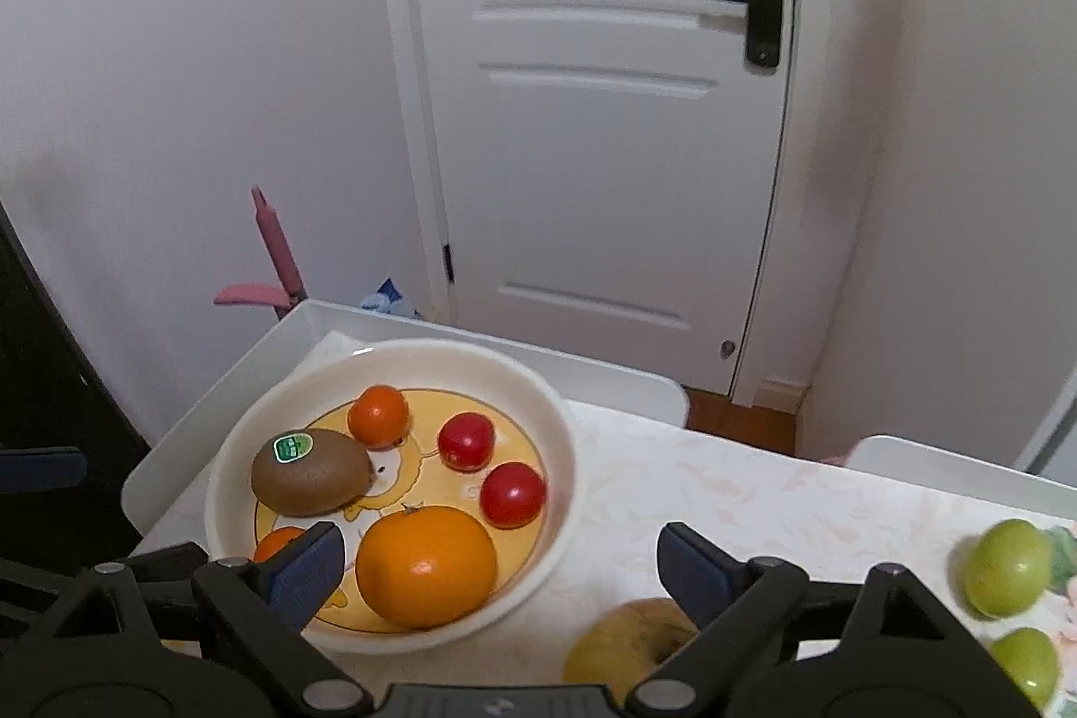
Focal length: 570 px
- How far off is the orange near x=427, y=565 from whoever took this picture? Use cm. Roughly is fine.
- Approximately 22 cm.
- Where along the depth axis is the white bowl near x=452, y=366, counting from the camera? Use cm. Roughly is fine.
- Around 35 cm.
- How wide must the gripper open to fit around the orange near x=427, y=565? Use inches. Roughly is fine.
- I'd say 2 in.
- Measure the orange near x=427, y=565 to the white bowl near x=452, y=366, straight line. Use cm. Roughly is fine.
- It comes to 16 cm.
